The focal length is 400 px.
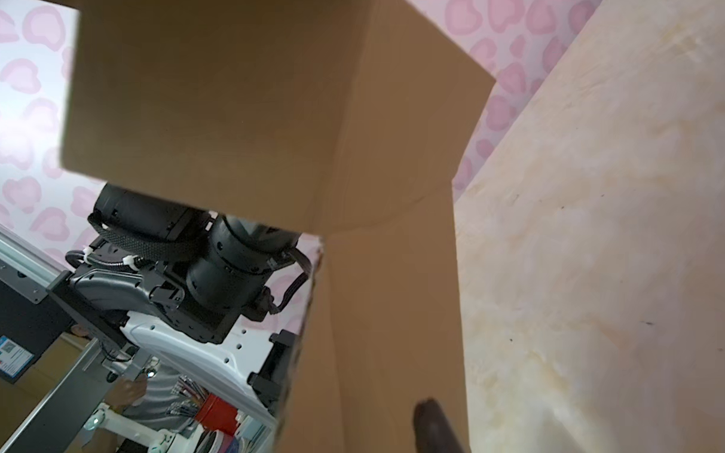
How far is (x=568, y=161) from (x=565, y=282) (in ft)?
0.543

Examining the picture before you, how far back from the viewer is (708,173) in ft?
0.970

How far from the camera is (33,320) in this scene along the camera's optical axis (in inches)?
32.99

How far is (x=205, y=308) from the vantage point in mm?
307

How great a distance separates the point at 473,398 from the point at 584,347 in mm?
119

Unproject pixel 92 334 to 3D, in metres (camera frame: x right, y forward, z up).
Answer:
(-0.333, 0.511, -0.122)

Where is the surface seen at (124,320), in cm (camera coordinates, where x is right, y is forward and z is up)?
(-28.5, 49.4, -10.3)

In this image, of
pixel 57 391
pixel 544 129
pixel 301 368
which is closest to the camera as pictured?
pixel 301 368

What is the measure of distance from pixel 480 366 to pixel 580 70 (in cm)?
42.6

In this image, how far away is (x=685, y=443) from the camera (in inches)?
8.73

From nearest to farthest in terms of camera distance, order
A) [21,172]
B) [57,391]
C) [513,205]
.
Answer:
[513,205]
[21,172]
[57,391]

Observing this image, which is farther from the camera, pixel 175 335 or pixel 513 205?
pixel 513 205

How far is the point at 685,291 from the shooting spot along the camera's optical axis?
10.44 inches

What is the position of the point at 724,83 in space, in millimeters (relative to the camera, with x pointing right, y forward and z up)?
(306, 328, 114)

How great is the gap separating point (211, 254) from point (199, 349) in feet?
0.731

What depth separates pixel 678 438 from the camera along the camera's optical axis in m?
0.226

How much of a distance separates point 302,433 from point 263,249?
20.5cm

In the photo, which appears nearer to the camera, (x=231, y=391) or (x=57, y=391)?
(x=231, y=391)

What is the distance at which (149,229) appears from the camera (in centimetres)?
28.2

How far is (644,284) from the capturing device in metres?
0.294

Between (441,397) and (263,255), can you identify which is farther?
(263,255)

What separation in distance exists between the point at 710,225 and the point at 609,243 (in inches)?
2.99

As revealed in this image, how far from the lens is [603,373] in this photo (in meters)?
0.284
